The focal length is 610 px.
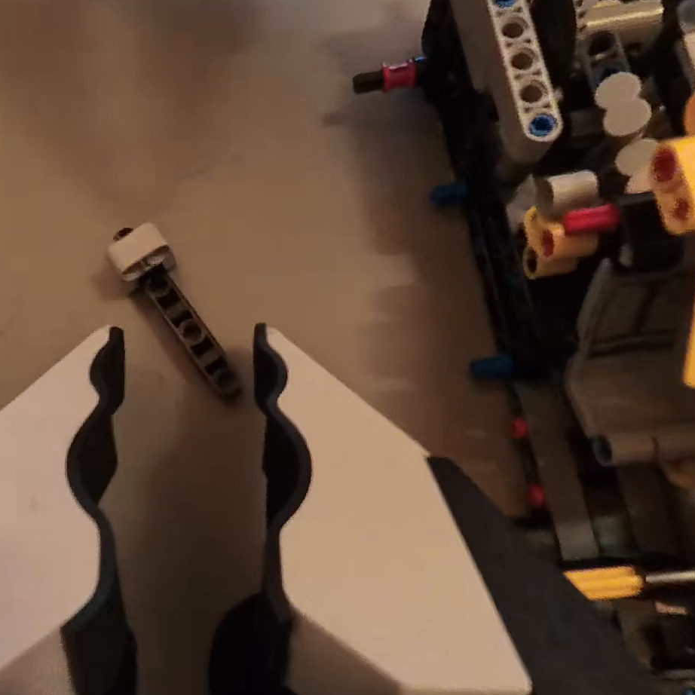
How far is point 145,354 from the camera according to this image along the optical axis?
0.512 ft

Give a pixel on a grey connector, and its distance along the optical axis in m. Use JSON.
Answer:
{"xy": [179, 315], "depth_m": 0.156}

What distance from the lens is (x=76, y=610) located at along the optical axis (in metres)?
0.06

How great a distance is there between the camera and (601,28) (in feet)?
0.57

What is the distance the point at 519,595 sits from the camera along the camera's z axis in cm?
7.7

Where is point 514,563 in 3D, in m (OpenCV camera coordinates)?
(0.019, 0.028, 0.082)

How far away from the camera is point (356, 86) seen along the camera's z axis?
0.570ft

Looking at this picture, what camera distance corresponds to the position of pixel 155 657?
13.3 centimetres

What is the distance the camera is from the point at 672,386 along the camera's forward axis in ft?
0.50

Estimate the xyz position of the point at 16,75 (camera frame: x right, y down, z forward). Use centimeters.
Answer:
(-10.5, -8.5, 17.7)

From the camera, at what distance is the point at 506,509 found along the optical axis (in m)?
0.16
